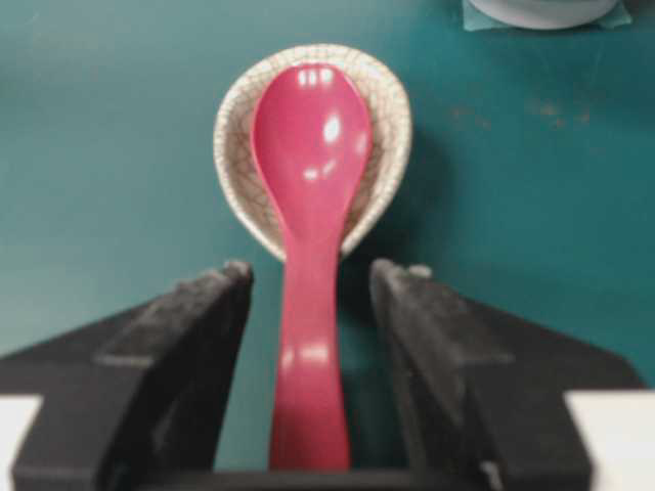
distant one of pixel [570, 92], pixel [578, 419]: pixel [570, 92]
nearest to cam (pixel [624, 69]|pixel [222, 118]): pixel [222, 118]
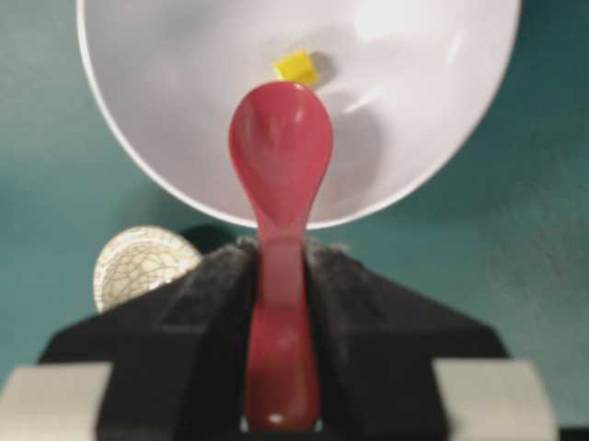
distant one of pixel [97, 378], pixel [355, 177]: pixel [355, 177]
nearest to cam (pixel [117, 39]|pixel [560, 264]): pixel [117, 39]
